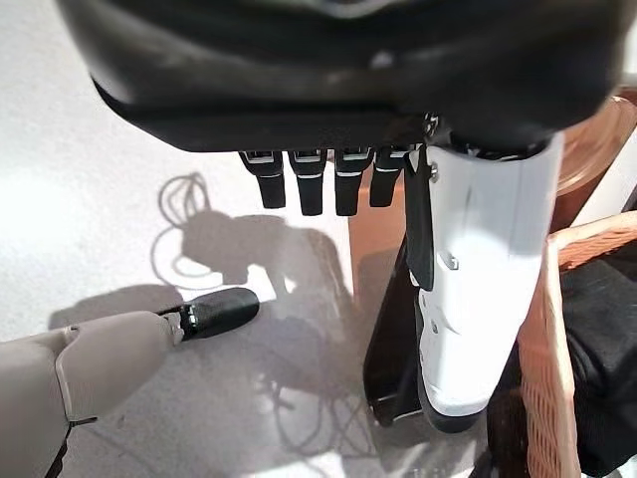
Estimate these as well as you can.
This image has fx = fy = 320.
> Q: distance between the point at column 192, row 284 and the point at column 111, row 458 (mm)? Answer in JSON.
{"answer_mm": 245}
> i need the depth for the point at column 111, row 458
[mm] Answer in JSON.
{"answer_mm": 425}
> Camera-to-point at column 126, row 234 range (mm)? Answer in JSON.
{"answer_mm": 474}
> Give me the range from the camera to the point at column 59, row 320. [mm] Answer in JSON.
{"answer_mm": 435}
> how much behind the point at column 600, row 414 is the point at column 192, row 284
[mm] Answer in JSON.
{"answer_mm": 272}
